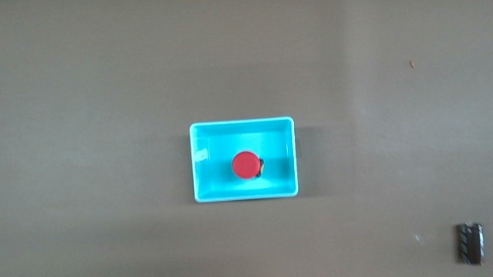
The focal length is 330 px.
(1) I want to know how far the red button @ <245, 164> is from the camera.
[A] 45 centimeters [B] 83 centimeters
Solution: A
(2) Teleop here, how wide is the red button @ <245, 164> so I can set the jaws? A rough figure will do.
Solution: 4 centimeters
